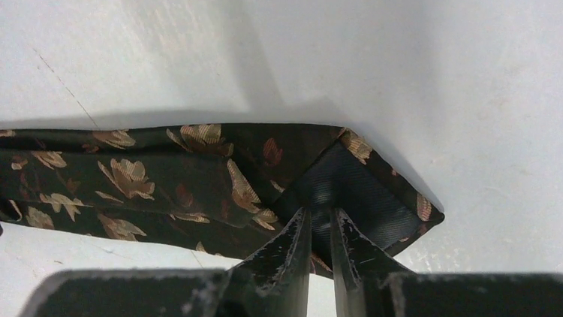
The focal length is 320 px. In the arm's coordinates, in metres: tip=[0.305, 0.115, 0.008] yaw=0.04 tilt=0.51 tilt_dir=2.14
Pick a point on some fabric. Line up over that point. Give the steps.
Fabric: pixel (195, 187)
Spot straight below the gripper: (319, 215)
Offset right in the picture ≈ -0.060 m
Offset up in the picture ≈ 0.010 m
Picture right, in the arm's axes = (cos(yaw), sin(yaw)) = (cos(0.04), sin(0.04)) = (0.999, 0.040)
Picture up, in the arm's axes = (-sin(yaw), cos(yaw)) = (-0.040, 0.999)
Move = offset right * picture right + offset up * picture up = -0.060 * (0.999, 0.040) + 0.010 * (-0.040, 0.999) = (-0.060, 0.008) m
Target = tip + move = (0.305, 0.115) + (-0.060, 0.008) = (0.245, 0.123) m
Distance to move = sqrt((-0.060)^2 + 0.008^2) = 0.061 m
Lined up before moving (within 0.02 m)? 0.061 >= 0.02, so no
